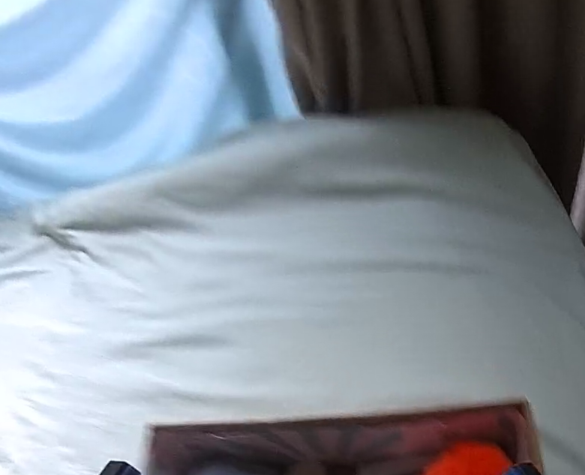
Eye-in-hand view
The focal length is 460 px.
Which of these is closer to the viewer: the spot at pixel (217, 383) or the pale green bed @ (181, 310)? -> The spot at pixel (217, 383)
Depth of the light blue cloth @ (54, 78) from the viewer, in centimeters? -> About 94.3 cm
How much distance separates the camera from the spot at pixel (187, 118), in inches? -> About 40.8 in
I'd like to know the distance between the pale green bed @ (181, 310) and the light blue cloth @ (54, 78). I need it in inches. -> About 29.2 in
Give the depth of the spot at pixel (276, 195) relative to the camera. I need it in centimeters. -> About 66.5 cm
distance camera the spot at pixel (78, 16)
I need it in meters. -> About 0.845 m
